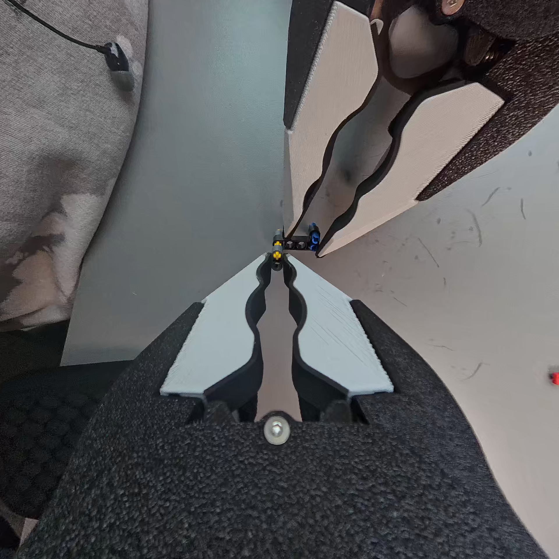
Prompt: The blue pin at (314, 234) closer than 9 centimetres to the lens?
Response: No

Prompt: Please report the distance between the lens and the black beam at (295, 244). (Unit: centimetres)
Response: 15.8 centimetres

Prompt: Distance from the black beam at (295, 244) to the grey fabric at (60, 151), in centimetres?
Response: 14.8 centimetres

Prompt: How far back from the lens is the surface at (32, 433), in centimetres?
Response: 18.2 centimetres

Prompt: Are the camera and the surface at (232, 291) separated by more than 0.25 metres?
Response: No

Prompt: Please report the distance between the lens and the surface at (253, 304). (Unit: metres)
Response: 0.097 metres

